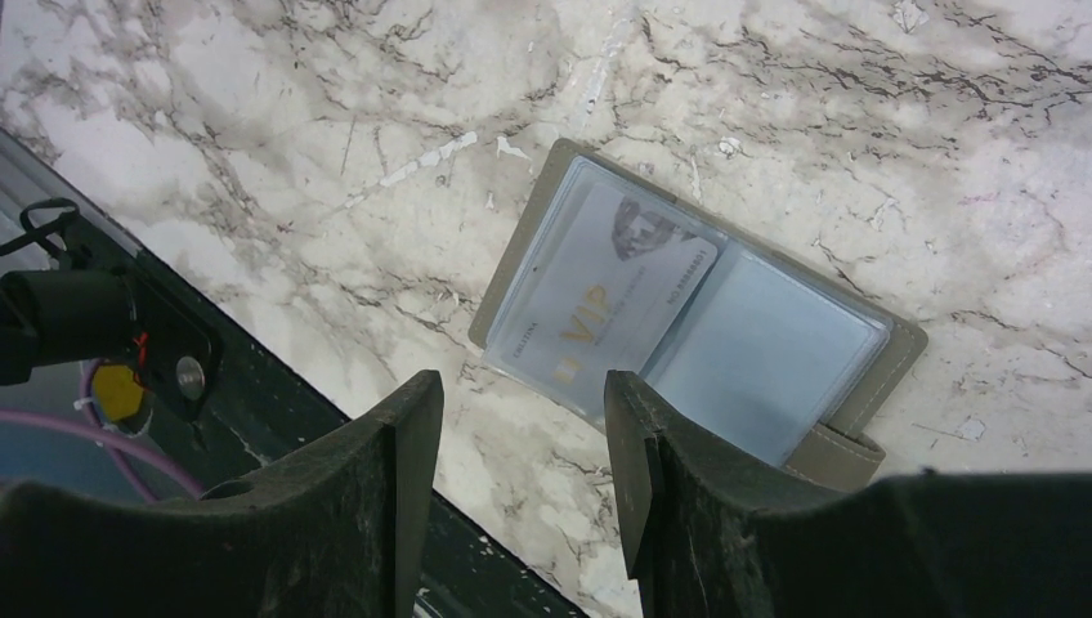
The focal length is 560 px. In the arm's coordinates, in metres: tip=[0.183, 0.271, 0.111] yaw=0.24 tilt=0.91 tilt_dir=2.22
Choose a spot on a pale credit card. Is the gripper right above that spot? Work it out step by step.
Pale credit card: pixel (599, 303)
Where the gripper would land: (628, 345)
Offset right in the image: about -0.010 m
Offset up in the image: about 0.017 m
Image right, in the arm's axes = (cos(yaw), sin(yaw)) = (cos(0.24), sin(0.24)) = (0.971, 0.238)
Image up, in the arm's axes = (-sin(yaw), cos(yaw)) = (-0.238, 0.971)
Move = offset right * image right + offset up * image up = -0.010 * (0.971, 0.238) + 0.017 * (-0.238, 0.971) = (-0.014, 0.014) m
Target = tip + move = (0.183, 0.271) + (-0.014, 0.014) = (0.169, 0.285) m
Length of the move = sqrt((-0.014)^2 + 0.014^2) = 0.01980 m
Lined up (within 0.02 m)? 0.01980 < 0.02, so yes
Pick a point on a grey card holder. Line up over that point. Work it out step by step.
Grey card holder: pixel (824, 438)
Where the gripper would land: (628, 345)
Offset right in the image: about 0.073 m
Offset up in the image: about -0.029 m
Image right, in the arm's axes = (cos(yaw), sin(yaw)) = (cos(0.24), sin(0.24)) = (0.971, 0.238)
Image up, in the arm's axes = (-sin(yaw), cos(yaw)) = (-0.238, 0.971)
Move = offset right * image right + offset up * image up = 0.073 * (0.971, 0.238) + (-0.029) * (-0.238, 0.971) = (0.078, -0.011) m
Target = tip + move = (0.183, 0.271) + (0.078, -0.011) = (0.261, 0.260) m
Length of the move = sqrt(0.078^2 + (-0.011)^2) = 0.079 m
Already lined up (within 0.02 m)? 0.079 >= 0.02, so no
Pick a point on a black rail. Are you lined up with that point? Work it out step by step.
Black rail: pixel (155, 348)
Where the gripper would land: (628, 345)
Offset right in the image: about -0.346 m
Offset up in the image: about -0.021 m
Image right, in the arm's axes = (cos(yaw), sin(yaw)) = (cos(0.24), sin(0.24)) = (0.971, 0.238)
Image up, in the arm's axes = (-sin(yaw), cos(yaw)) = (-0.238, 0.971)
Move = offset right * image right + offset up * image up = -0.346 * (0.971, 0.238) + (-0.021) * (-0.238, 0.971) = (-0.331, -0.103) m
Target = tip + move = (0.183, 0.271) + (-0.331, -0.103) = (-0.148, 0.168) m
Length of the move = sqrt((-0.331)^2 + (-0.103)^2) = 0.347 m
Lined up (within 0.02 m)? 0.347 >= 0.02, so no
